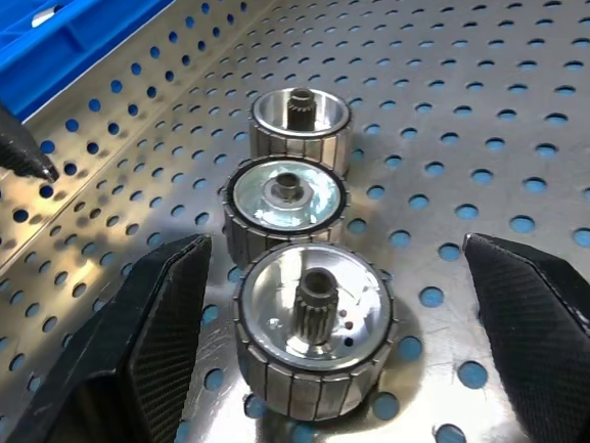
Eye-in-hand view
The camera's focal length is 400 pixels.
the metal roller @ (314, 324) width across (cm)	3
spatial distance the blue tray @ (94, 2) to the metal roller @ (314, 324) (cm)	20
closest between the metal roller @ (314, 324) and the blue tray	metal roller
